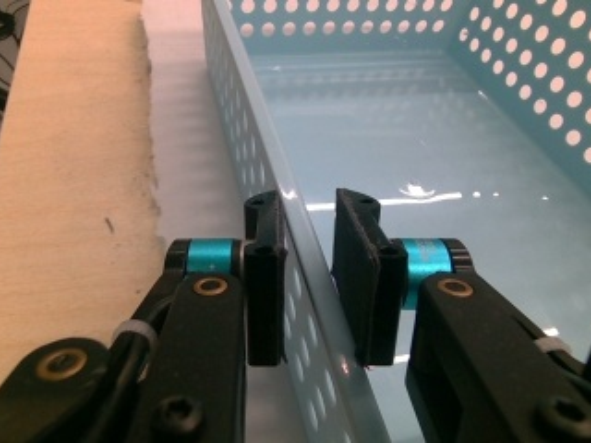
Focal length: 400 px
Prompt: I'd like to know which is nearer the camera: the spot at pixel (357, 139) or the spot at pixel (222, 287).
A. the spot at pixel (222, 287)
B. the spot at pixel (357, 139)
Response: A.

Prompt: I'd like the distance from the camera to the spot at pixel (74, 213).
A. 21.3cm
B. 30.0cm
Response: A.

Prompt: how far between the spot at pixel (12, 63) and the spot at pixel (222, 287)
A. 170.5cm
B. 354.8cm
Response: A.

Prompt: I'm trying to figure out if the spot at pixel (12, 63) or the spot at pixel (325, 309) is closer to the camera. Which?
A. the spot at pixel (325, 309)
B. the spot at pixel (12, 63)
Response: A.

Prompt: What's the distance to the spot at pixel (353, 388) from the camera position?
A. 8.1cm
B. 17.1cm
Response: A.

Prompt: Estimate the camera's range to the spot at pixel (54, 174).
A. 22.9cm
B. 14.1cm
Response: A.

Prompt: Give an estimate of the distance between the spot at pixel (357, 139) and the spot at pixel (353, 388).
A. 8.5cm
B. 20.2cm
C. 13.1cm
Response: B.

